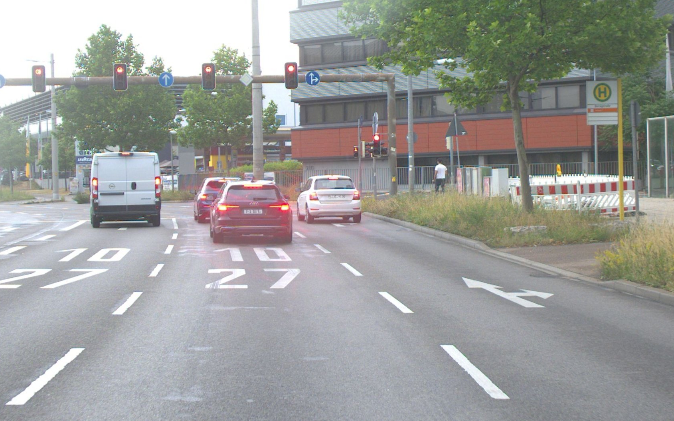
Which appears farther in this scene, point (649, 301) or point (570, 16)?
point (570, 16)

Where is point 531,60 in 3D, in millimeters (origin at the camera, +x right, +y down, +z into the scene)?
(4086, -3124, 28692)

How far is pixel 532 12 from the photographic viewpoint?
2946 centimetres

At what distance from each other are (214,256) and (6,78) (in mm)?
29611

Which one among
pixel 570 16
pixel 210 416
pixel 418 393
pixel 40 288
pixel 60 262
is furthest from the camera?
pixel 570 16

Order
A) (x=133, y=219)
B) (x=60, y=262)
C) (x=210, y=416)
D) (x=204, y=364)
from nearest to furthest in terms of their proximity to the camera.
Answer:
(x=210, y=416)
(x=204, y=364)
(x=60, y=262)
(x=133, y=219)

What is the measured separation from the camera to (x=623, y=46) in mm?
29932

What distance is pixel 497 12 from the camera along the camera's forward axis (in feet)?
97.9

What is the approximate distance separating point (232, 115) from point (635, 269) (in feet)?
189

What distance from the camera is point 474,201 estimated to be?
39.0m

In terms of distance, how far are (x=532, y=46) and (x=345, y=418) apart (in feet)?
68.7

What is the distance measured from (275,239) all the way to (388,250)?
3.19 m

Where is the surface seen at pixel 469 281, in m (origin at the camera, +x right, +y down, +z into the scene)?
(1.93, 1.03, 20.03)

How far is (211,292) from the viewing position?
59.7 ft

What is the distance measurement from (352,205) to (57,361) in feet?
98.5

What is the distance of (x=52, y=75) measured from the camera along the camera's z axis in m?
52.8

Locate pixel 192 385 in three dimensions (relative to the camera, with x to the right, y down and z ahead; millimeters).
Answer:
(-1062, 1277, 10056)

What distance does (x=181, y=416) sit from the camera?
8.75 meters

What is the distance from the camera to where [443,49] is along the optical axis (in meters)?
30.0

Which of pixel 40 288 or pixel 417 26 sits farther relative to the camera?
pixel 417 26

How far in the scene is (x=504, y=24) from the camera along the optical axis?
2832 cm

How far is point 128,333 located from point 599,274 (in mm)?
10107

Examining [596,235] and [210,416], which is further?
[596,235]
